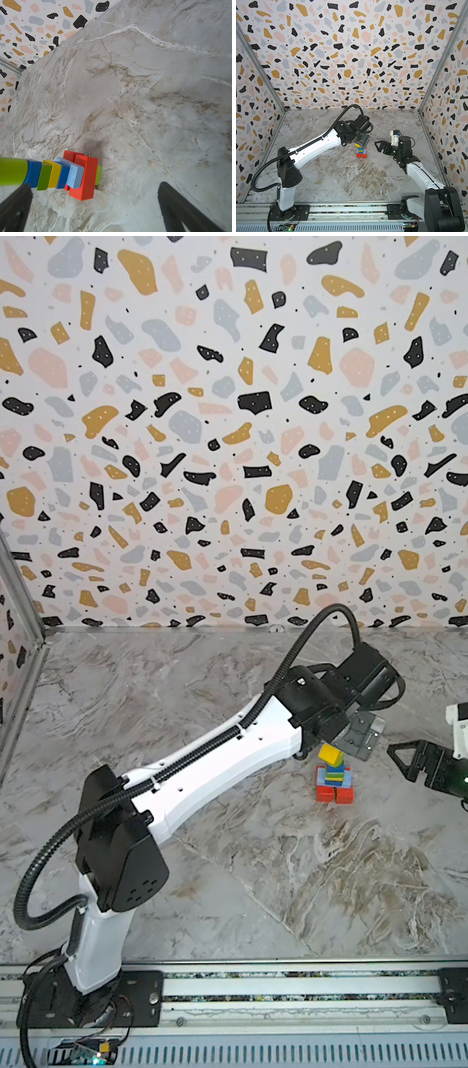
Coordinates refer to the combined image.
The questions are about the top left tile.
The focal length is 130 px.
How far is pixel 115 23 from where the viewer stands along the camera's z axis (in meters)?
0.353

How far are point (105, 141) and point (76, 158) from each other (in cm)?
6.4

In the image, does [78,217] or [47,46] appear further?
[47,46]

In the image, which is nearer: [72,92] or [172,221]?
[172,221]

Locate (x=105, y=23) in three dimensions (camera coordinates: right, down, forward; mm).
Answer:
(-33, -251, 376)

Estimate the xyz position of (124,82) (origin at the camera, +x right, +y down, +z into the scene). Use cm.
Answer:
(1.4, -6.5, 27.3)

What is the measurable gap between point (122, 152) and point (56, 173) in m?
0.110

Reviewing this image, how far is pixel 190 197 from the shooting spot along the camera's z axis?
170mm

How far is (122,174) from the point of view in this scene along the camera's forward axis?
216 mm

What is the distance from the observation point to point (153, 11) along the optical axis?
0.292m

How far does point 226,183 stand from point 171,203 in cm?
11.3

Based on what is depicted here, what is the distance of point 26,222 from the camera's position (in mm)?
295

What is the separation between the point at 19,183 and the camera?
0.141m

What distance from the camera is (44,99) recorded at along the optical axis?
1.449 ft

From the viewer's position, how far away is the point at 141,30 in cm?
29.2

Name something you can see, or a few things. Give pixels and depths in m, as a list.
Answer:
- lime cylinder (6, 171): 0.127 m

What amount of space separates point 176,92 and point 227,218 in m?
0.146
